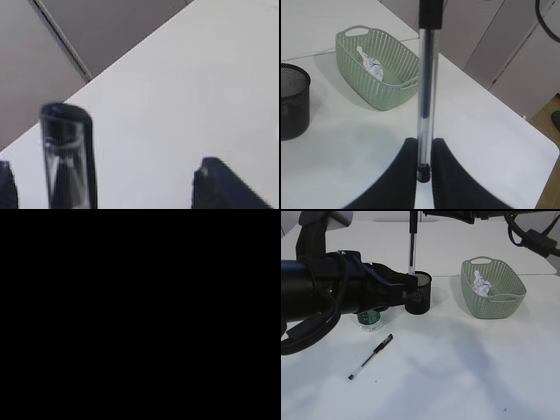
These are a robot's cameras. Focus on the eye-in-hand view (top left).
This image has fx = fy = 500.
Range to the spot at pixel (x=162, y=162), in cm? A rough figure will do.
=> 65 cm
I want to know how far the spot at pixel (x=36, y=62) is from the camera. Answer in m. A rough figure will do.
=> 1.42 m
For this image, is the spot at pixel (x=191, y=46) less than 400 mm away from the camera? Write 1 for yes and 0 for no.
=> 0
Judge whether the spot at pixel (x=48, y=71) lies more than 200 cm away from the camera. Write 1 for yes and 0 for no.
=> 0
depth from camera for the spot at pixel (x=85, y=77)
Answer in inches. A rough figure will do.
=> 59 in
